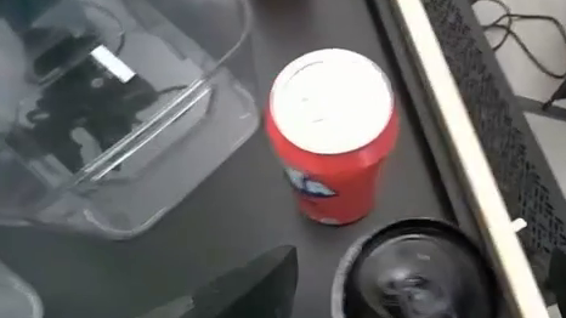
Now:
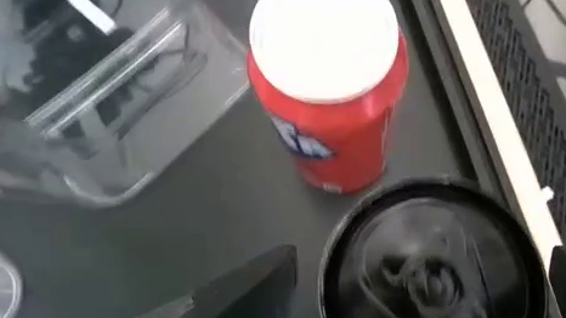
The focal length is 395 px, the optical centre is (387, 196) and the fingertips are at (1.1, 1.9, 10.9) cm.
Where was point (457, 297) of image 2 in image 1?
[438, 305]
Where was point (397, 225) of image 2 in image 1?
[393, 252]
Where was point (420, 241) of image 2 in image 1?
[409, 264]
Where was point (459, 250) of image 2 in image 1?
[441, 272]
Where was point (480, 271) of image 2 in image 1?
[455, 286]
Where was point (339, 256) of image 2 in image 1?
[350, 274]
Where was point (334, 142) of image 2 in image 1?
[335, 185]
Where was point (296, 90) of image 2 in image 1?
[307, 144]
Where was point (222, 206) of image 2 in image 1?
[230, 238]
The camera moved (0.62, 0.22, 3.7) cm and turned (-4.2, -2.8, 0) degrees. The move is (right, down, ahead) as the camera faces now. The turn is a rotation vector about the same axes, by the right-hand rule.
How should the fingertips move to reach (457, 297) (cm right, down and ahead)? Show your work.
Match in image 1: (438, 305)
Lens distortion: small
Without the rotation = (438, 305) rotated by (4.2, 2.8, 0) degrees = (457, 275)
Parallax in y = 275 - 297 = -22 px
Pixels from centre = 275 - 196 = 79 px
Depth = (focal length × move down - pixels from centre × move ahead) / parallax = (395 × 0.22 - 79 × 3.7) / (-22) = (86.9 - 292.3) / (-22) = -205.4 / (-22) = 9.3 cm
Right of the camera = (x - centre x) × depth / focal length = (457 - 387) × 9.3 / 395 = 1.6 cm
Down from the camera = (y - centre y) × depth / focal length = (297 - 196) × 9.3 / 395 = 2.4 cm
From the fingertips = (right, down, depth) - fingertips = (1.6, 2.4, 9.3) - (1.1, 1.9, 10.9) = (0.5, 0.5, -1.6) cm
Would the fingertips close on that exact spot? yes
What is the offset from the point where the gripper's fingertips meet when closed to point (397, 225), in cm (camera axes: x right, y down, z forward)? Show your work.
Match in image 1: (393, 252)
Lens distortion: small
Without the rotation = (393, 252) rotated by (4.2, 2.8, 0) degrees = (412, 223)
Parallax in x = 412 - 397 = 15 px
Pixels from centre = 412 - 387 = 25 px
Depth = (focal length × move right - pixels from centre × move ahead) / parallax = (395 × 0.62 - 25 × 3.7) / 15 = (244.9 - 92.5) / 15 = 152.4 / 15 = 10.2 cm
Right of the camera = (x - centre x) × depth / focal length = (397 - 387) × 10.2 / 395 = 0.3 cm
Down from the camera = (y - centre y) × depth / focal length = (225 - 196) × 10.2 / 395 = 0.7 cm
From the fingertips = (right, down, depth) - fingertips = (0.3, 0.7, 10.2) - (1.1, 1.9, 10.9) = (-0.8, -1.2, -0.7) cm
Would the fingertips close on that exact spot? maybe
